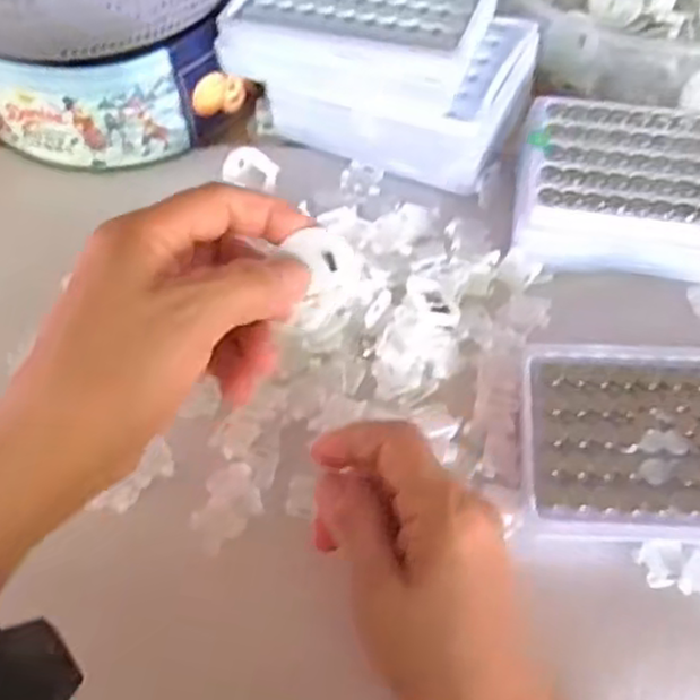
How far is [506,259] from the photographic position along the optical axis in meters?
0.446

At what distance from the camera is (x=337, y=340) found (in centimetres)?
42.7

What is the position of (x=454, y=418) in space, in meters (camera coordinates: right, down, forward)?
(0.051, 0.034, 0.404)

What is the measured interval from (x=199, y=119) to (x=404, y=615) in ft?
1.092

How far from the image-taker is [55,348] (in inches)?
10.45

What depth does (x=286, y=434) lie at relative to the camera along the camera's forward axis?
40.6 centimetres

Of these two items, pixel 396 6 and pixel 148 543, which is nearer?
pixel 148 543

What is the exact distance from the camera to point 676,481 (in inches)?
14.51

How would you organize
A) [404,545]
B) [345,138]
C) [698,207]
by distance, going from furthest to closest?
[345,138], [698,207], [404,545]

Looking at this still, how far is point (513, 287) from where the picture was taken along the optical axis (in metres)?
0.442

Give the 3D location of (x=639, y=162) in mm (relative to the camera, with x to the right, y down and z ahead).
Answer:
(153, -98, 437)

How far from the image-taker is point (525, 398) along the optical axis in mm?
394

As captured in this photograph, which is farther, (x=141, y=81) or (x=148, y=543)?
(x=141, y=81)

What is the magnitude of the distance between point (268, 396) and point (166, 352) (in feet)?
0.480

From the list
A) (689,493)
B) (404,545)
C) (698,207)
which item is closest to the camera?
(404,545)

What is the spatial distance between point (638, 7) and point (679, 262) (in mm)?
182

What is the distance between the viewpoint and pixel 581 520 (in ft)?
1.187

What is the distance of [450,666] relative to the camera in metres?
0.293

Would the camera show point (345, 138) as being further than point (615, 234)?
Yes

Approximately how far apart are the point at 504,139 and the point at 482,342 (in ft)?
0.436

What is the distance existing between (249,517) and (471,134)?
22.5 cm

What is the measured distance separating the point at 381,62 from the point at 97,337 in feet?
0.755

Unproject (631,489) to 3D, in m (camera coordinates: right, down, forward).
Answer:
(0.126, 0.063, 0.367)
